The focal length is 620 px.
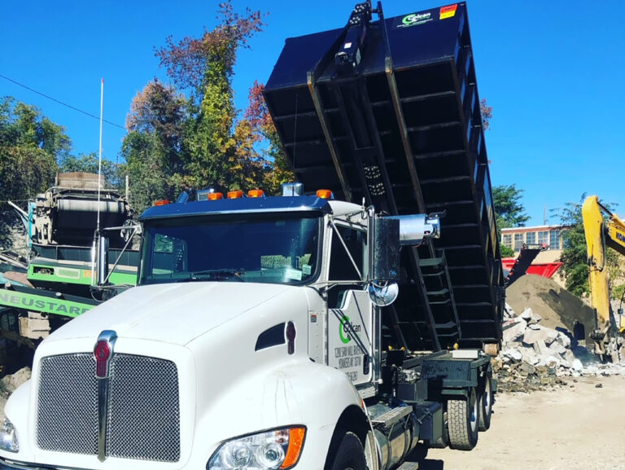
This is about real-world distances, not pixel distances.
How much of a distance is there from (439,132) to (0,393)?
7.63m

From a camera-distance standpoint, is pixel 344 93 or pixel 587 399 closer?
pixel 344 93

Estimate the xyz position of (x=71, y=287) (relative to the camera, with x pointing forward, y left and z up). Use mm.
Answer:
(11586, 4492, -970)

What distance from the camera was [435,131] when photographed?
6.79 metres

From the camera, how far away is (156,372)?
3.50 meters

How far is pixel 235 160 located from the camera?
75.3 feet

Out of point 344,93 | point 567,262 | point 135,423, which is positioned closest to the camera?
point 135,423

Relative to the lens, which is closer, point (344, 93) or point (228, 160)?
point (344, 93)

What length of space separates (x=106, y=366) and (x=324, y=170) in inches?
182

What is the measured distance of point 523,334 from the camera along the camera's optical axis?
1614 centimetres

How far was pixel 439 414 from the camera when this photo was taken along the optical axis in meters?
7.24

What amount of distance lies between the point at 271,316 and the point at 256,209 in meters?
1.04

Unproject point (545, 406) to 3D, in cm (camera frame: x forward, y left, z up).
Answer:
(1111, -416, -307)

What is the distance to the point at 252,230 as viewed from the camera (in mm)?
4832

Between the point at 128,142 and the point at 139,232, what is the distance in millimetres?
34946

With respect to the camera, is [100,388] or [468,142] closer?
[100,388]

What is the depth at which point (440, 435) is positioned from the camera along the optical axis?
7242 millimetres

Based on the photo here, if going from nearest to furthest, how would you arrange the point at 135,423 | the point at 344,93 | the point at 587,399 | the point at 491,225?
the point at 135,423, the point at 344,93, the point at 491,225, the point at 587,399

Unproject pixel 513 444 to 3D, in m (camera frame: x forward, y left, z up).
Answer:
(8.37, -2.70, -2.81)

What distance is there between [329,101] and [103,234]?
111 inches

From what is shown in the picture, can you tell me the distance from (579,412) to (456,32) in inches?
286

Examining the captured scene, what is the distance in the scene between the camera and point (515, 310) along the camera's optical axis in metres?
19.5

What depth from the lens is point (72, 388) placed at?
3682mm
